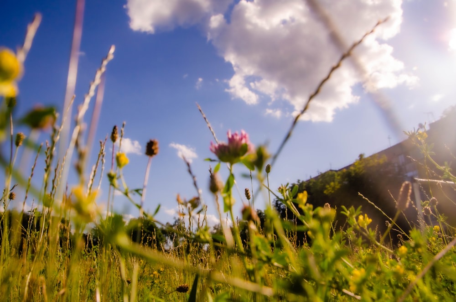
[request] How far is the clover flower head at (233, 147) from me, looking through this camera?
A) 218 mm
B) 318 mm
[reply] A)
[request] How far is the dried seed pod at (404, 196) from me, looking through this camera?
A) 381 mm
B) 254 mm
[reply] B)
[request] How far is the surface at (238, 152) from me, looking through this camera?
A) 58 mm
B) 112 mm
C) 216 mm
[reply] C)
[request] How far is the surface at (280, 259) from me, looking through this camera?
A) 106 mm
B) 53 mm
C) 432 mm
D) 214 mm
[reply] D)
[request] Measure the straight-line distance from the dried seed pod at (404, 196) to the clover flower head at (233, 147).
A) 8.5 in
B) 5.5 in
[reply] B)
